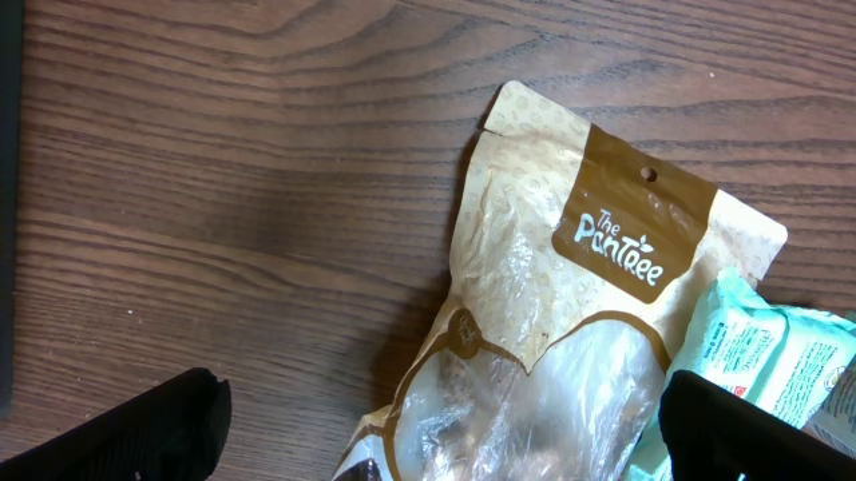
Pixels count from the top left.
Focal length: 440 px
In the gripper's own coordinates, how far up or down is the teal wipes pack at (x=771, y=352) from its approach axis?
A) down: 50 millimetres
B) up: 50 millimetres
A
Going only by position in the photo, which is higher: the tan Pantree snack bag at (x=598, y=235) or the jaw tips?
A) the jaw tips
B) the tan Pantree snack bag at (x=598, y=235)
B
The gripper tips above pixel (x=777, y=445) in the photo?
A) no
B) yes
B
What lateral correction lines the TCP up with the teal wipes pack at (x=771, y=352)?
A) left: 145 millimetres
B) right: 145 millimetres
B
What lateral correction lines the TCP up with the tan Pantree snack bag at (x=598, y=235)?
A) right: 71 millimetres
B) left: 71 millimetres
A
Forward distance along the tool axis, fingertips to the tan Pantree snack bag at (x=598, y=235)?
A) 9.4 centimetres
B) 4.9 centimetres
A
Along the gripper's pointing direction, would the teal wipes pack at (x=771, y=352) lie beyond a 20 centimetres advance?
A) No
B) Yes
A
